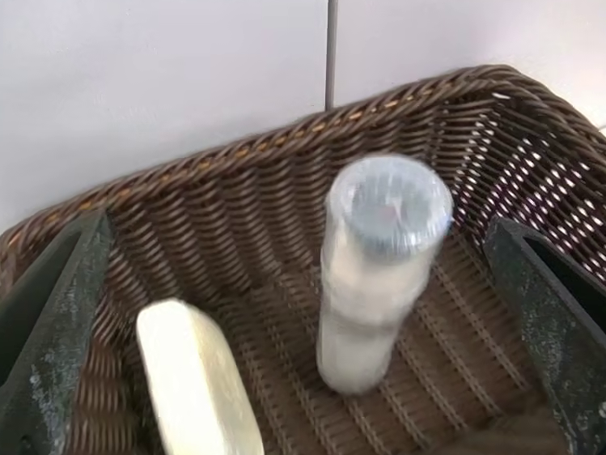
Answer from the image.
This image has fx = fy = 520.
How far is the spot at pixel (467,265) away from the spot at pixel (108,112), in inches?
Around 9.1 in.
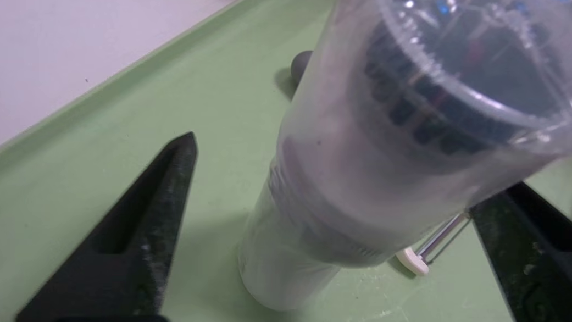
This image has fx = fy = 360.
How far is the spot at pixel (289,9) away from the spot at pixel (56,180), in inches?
Around 7.6 in.
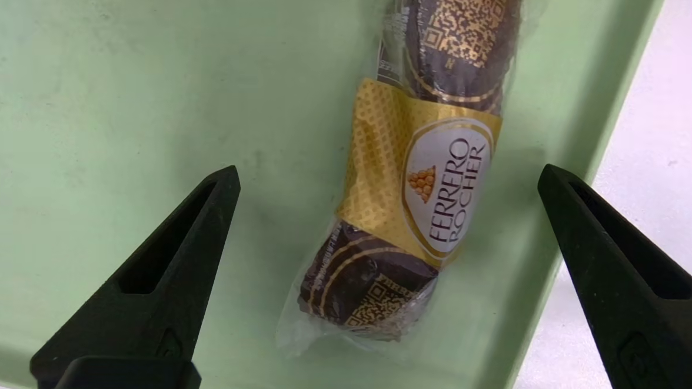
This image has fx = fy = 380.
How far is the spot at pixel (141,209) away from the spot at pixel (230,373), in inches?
Around 3.1 in.
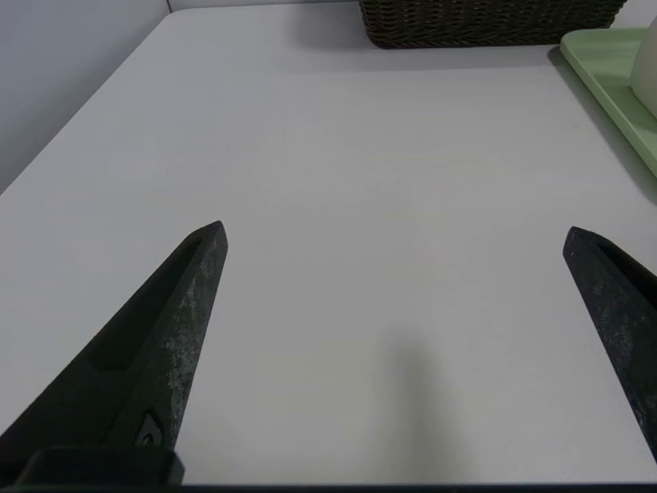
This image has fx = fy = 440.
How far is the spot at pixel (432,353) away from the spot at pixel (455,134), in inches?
Around 7.2 in.
